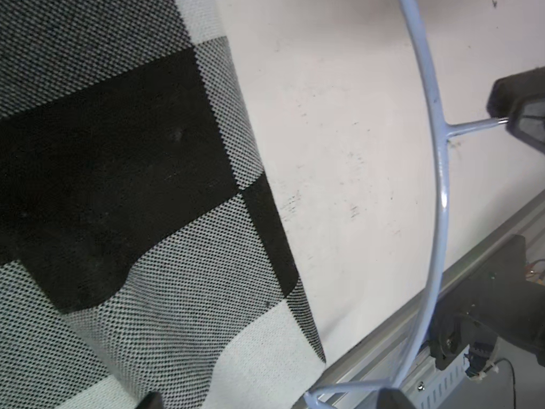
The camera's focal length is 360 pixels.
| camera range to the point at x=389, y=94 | 0.287 m |
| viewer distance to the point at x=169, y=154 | 0.186 m |
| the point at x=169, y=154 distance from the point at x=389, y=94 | 0.188 m |
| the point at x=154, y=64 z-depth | 0.174 m |
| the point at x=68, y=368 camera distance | 0.181 m |
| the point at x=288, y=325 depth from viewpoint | 0.236 m |
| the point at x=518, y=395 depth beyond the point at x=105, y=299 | 0.378 m |
